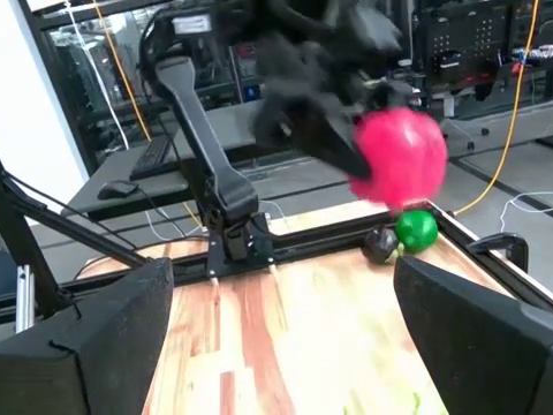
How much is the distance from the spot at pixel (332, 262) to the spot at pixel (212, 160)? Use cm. 27.1 cm
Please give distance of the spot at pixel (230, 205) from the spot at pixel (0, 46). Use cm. 316.3 cm
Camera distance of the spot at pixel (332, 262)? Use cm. 66.1 cm
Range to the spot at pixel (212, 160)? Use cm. 62.0 cm
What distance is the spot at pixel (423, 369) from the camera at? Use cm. 44.0 cm
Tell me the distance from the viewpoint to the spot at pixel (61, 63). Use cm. 322.3 cm
